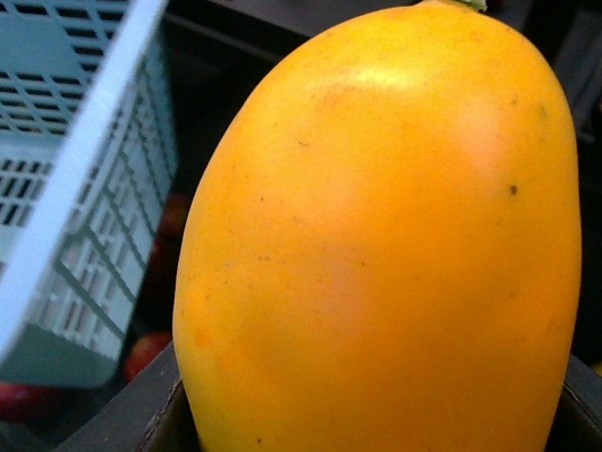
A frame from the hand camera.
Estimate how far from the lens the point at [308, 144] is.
0.063 metres
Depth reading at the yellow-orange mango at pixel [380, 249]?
0.059 metres
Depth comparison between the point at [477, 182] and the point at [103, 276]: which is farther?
The point at [103, 276]
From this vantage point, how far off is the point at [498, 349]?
0.059 metres
